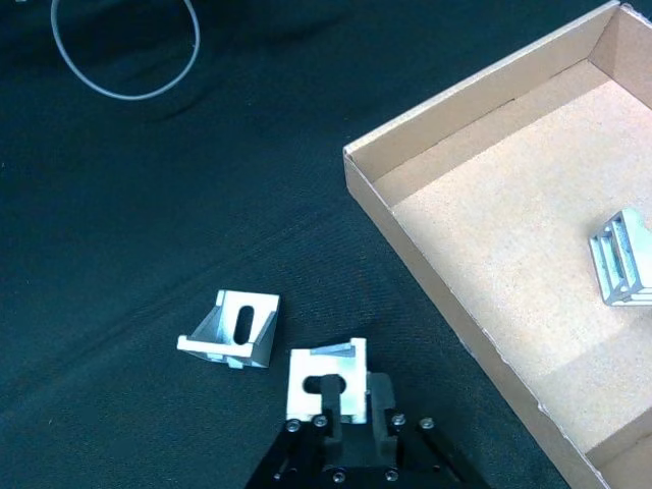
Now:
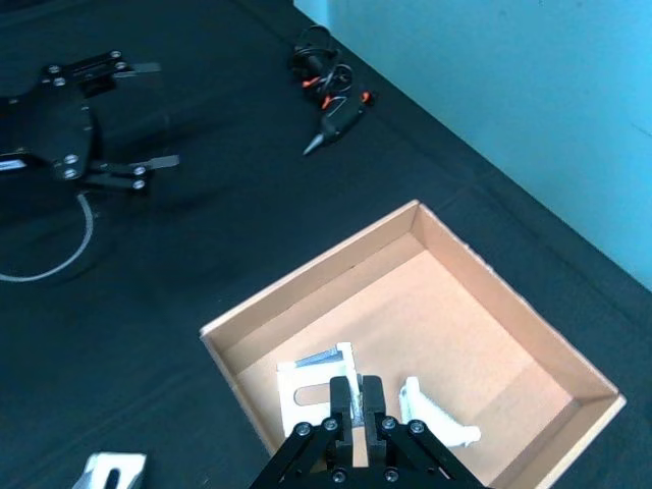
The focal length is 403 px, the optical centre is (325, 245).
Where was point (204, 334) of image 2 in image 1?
[348, 154]
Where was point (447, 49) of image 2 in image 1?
out of view
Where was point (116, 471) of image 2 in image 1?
[249, 308]
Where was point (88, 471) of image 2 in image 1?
[218, 304]
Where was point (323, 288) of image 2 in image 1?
[478, 123]
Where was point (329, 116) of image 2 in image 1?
out of view
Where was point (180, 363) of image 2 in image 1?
[310, 201]
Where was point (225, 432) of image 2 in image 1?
[371, 276]
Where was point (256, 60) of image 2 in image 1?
out of view
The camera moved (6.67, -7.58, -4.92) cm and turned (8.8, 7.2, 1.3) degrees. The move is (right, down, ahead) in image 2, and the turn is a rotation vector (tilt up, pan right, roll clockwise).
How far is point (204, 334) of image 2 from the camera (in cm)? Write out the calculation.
Same point in image 1: (348, 154)
Lens distortion: small
With the camera's turn undone = (348, 154) rotated by (-8.8, -7.2, -1.3) degrees = (296, 217)
Parallax in y = 217 - 334 = -117 px
Pixels from centre = 217 - 245 = -28 px
Depth = (focal length * move down - pixels from centre * move ahead) / parallax = (403 * (-7.58) - (-28) * (-4.92)) / (-117) = (-3054.74 - 137.76) / (-117) = -3192.5 / (-117) = 27.3 cm
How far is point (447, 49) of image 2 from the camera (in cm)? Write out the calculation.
Same point in image 1: out of view, so can't triangulate
Estimated depth ≈ 40.1 cm
